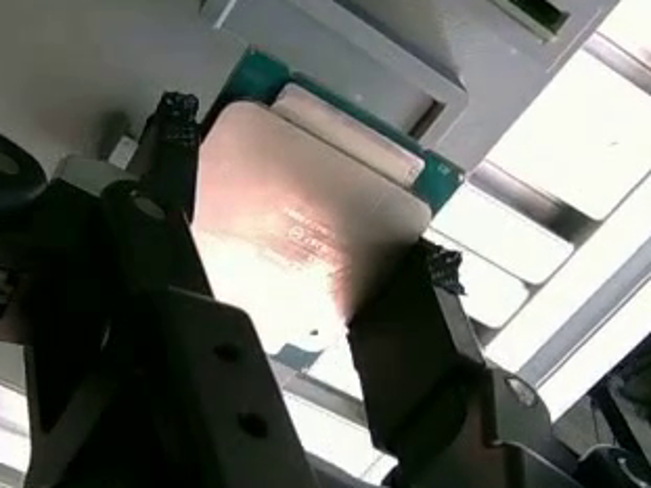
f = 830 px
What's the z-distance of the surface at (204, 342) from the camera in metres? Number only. 0.084
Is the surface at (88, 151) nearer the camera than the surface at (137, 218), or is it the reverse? surface at (137, 218)
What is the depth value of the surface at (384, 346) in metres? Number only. 0.147
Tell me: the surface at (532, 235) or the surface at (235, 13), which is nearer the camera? surface at (235, 13)
